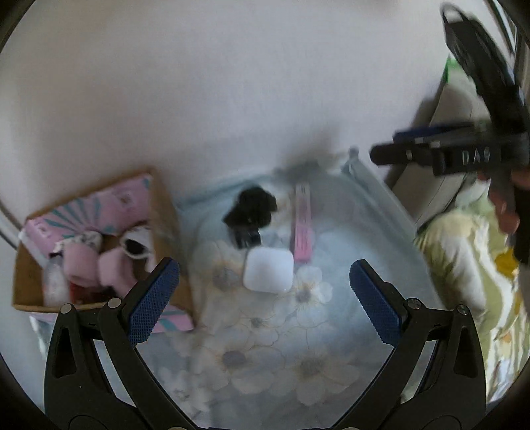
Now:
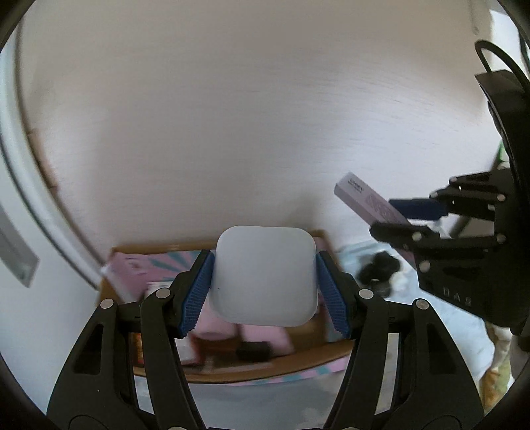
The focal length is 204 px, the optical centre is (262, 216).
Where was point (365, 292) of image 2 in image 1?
on the gripper
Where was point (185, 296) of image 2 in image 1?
on the gripper
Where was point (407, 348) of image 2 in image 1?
on the gripper
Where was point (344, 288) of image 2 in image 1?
on the gripper
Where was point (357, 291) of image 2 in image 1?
on the gripper
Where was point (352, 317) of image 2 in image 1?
on the gripper
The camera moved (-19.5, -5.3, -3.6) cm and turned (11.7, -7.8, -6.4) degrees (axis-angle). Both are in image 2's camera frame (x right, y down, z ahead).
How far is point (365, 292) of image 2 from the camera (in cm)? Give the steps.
Same point in image 1: it moves with the camera, so can't triangulate
Depth ~ 7.5 cm
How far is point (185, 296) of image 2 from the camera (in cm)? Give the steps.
Same point in image 1: it moves with the camera, so can't triangulate
Depth ~ 7.5 cm
